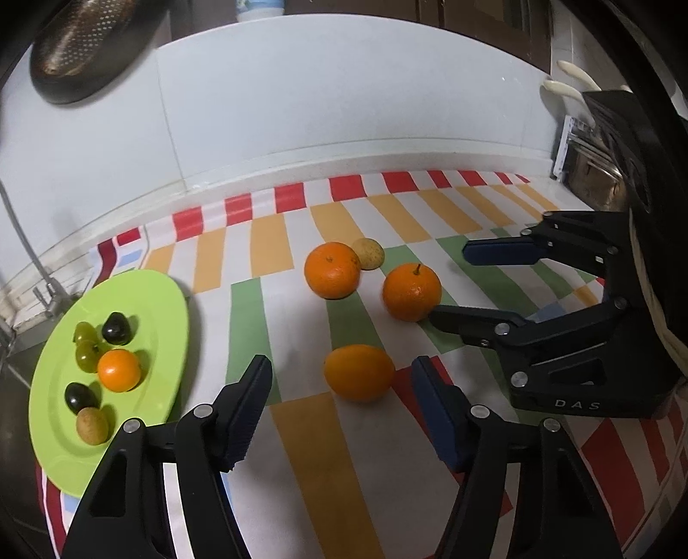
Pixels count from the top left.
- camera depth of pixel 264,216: 29.5 centimeters
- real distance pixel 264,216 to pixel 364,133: 17.3 centimeters
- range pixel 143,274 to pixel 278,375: 17.3 centimeters
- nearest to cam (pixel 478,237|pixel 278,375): pixel 278,375
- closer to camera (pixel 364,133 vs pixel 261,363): pixel 261,363
